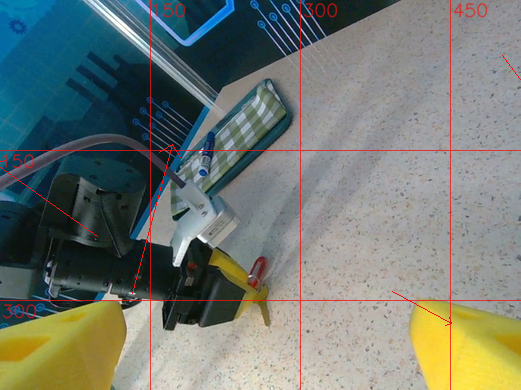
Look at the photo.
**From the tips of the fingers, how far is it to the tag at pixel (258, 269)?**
30.1 centimetres

